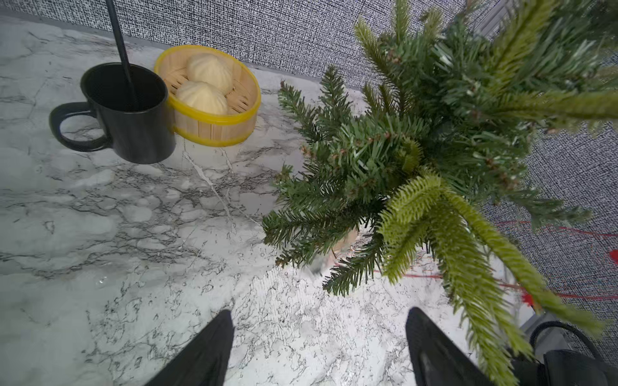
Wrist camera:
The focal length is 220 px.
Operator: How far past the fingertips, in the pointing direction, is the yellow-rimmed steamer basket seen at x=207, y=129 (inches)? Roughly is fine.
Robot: 12
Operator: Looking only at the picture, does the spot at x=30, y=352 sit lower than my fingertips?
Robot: yes
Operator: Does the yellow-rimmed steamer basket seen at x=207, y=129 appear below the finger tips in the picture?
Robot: no
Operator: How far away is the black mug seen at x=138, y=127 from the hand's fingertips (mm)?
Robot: 305
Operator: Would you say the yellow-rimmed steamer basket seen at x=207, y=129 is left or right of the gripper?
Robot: left
